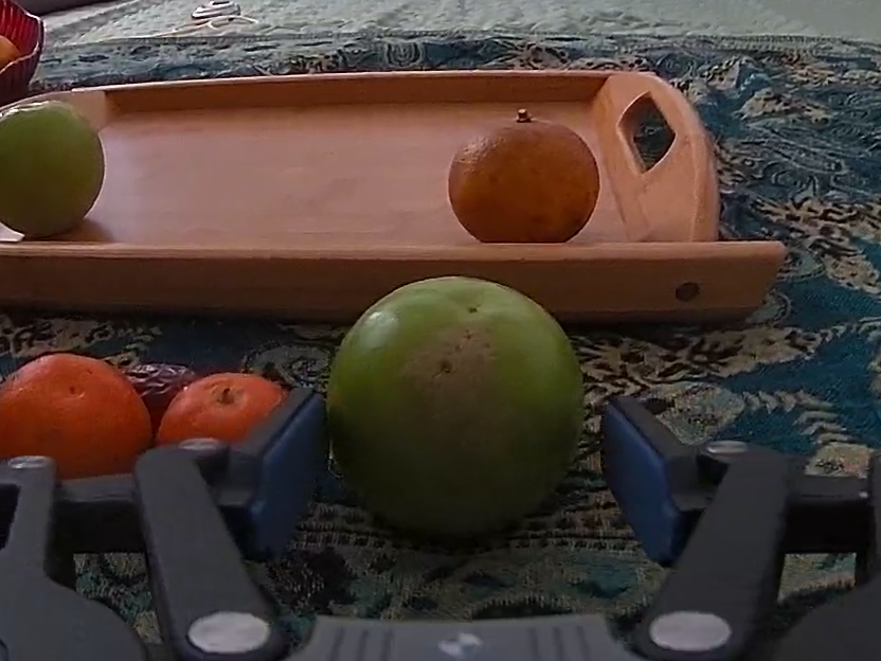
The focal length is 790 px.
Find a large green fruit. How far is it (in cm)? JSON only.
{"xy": [454, 405], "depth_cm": 13.1}
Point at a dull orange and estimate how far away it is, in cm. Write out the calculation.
Pixel: (523, 190)
Opposite edges: (448, 176), (599, 176)
Span in the image = 599 - 448 = 151 px
Real span ≈ 5.2 cm
Depth = focal length × real span / span in the image = 790 × 5.2 / 151 = 27.2 cm
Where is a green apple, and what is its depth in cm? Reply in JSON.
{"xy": [39, 168], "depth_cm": 29.1}
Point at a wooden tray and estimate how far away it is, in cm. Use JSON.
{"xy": [304, 188], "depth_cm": 34.8}
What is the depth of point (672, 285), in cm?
24.0
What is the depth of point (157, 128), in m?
0.446
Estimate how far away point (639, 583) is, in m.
0.147
